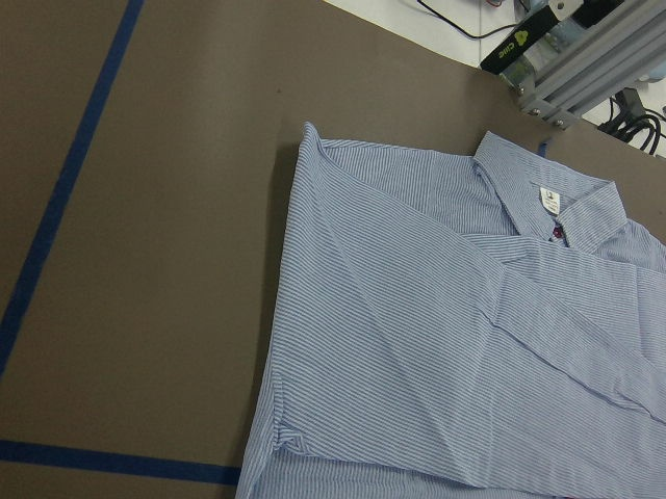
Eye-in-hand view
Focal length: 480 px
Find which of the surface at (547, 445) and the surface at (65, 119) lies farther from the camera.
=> the surface at (547, 445)
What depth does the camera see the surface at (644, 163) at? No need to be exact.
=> 58 centimeters
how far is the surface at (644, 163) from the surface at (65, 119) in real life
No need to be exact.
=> 61 centimeters
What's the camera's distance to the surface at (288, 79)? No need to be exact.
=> 40 centimeters
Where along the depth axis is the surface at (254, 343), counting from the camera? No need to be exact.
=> 32 centimeters
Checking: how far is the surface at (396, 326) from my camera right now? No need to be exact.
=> 37 centimeters
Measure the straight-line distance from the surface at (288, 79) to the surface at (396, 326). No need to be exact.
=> 22 centimeters
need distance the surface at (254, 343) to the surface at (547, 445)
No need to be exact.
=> 25 centimeters
